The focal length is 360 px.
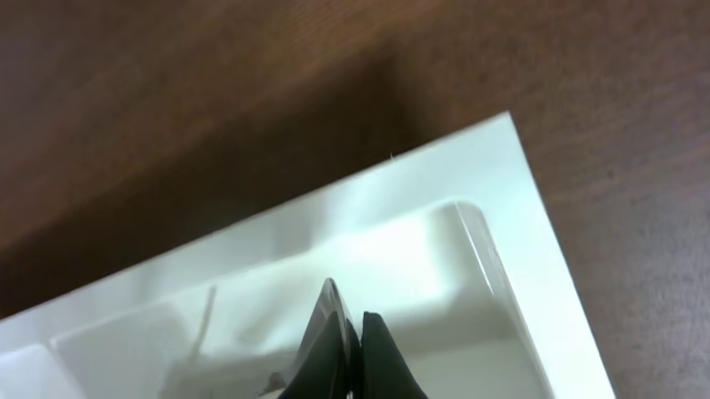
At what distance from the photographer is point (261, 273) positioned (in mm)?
207

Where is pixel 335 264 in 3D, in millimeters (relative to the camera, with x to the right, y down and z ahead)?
(-8, 35, 189)

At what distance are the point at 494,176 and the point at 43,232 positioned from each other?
29.8 centimetres

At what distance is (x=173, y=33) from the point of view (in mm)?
183

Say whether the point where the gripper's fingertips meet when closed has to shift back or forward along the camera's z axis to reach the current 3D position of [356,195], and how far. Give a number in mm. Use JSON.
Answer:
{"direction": "forward", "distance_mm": 29}

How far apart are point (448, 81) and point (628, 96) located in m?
0.067

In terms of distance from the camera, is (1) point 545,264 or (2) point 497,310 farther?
(2) point 497,310

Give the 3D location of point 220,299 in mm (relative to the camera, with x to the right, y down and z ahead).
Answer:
(-81, 63, 221)

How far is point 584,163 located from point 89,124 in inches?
10.35

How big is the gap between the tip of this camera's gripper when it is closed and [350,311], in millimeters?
102

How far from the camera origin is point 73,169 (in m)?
0.227

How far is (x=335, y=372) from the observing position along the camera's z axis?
0.063 m

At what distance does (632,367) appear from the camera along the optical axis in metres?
0.161

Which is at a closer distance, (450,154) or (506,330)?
(450,154)

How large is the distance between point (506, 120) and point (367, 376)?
8.0 cm

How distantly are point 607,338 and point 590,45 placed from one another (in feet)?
0.414

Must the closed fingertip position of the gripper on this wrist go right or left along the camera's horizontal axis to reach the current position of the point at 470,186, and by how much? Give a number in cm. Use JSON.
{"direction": "right", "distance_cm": 3.7}

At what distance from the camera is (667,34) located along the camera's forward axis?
0.418ft

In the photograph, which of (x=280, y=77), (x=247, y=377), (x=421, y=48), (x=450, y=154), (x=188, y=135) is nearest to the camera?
(x=450, y=154)

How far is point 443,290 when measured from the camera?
17.5cm

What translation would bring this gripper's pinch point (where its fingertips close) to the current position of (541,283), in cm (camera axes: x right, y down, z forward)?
(6.1, -0.8, 1.9)

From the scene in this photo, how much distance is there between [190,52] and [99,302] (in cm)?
13.4

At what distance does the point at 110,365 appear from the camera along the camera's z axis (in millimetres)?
222

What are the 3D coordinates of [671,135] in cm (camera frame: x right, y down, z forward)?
(12.1, -2.4, 13.4)

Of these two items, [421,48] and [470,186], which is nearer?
[470,186]

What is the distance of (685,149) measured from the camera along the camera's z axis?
13.4cm

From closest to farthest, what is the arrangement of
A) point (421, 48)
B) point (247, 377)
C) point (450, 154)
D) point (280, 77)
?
1. point (450, 154)
2. point (421, 48)
3. point (280, 77)
4. point (247, 377)
